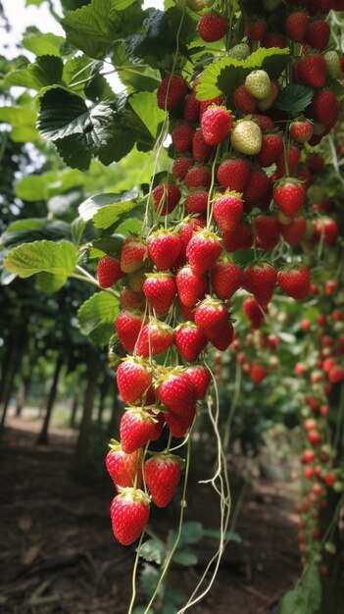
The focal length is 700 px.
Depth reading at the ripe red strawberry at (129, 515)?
45.9 centimetres
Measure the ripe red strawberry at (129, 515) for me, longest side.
3.7 centimetres
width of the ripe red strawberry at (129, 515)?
2.5 centimetres
